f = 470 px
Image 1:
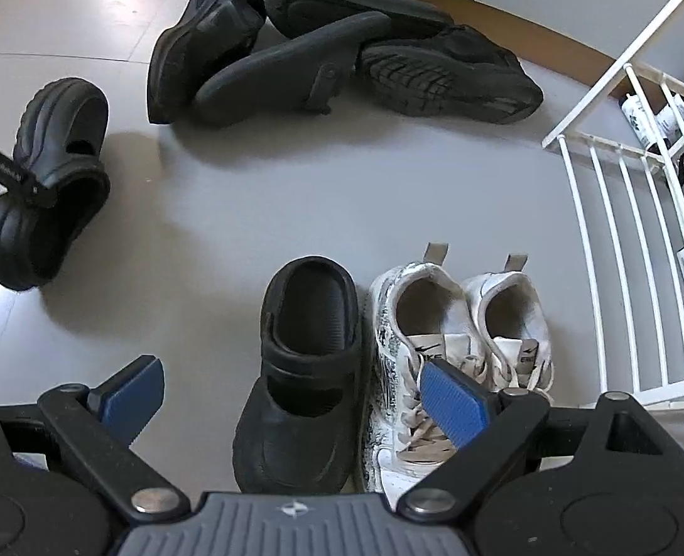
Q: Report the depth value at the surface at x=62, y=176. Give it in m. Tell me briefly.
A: Depth: 0.390 m.
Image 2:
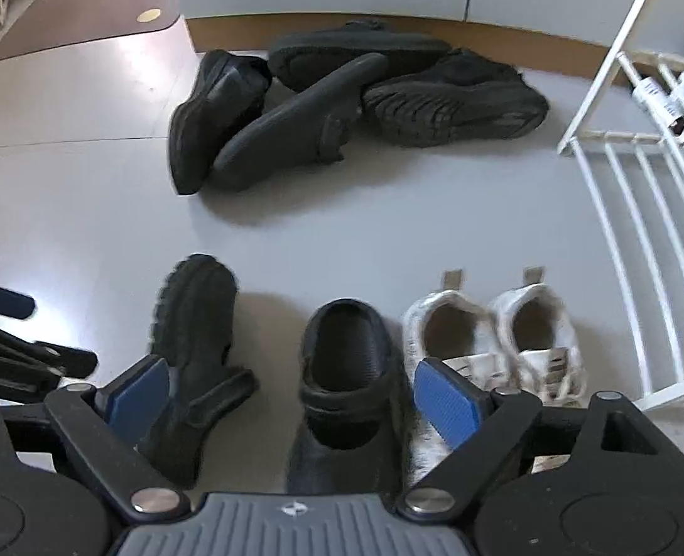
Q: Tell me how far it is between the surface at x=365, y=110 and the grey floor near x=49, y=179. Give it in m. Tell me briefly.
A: approx 0.538 m
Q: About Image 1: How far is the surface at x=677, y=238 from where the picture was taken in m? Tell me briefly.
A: Estimated at 0.659 m.
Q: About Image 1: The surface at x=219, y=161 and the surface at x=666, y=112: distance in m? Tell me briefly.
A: Straight line: 0.813 m.
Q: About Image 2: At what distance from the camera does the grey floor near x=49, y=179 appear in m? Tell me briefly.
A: Around 0.670 m.
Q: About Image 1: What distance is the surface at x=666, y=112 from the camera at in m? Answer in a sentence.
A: That's 0.694 m.
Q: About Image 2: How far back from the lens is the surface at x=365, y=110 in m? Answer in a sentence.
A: The camera is 0.604 m from the surface at x=365, y=110.
